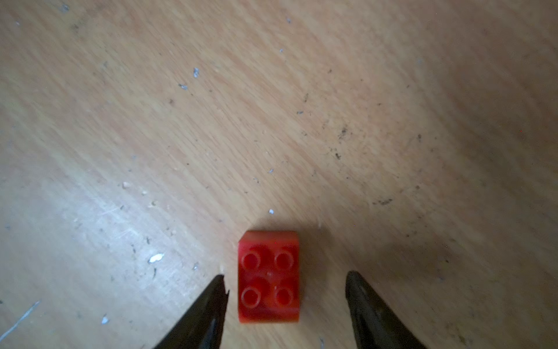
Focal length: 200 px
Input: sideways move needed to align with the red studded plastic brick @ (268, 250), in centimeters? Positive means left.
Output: +0.7
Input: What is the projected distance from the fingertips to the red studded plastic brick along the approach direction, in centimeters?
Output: 1.0
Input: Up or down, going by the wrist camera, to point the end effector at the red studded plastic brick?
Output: up
